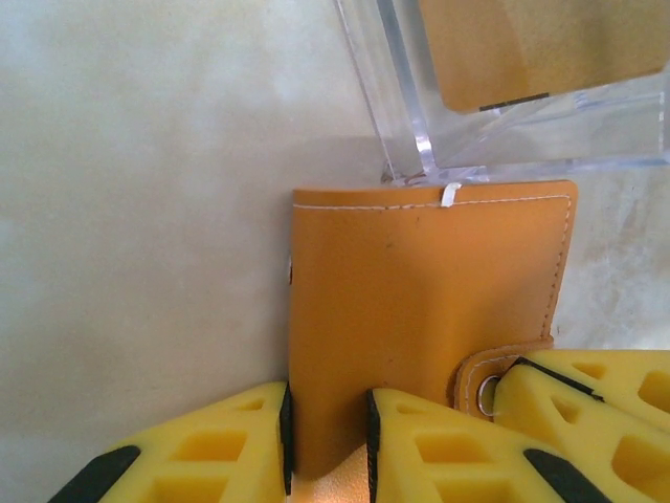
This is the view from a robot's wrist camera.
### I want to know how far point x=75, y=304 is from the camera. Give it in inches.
2.7

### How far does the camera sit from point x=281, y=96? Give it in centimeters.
7.7

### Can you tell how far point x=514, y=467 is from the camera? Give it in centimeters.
5.9

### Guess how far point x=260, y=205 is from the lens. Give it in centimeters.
8.0

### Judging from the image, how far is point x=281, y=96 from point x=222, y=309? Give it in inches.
1.7

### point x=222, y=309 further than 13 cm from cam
no

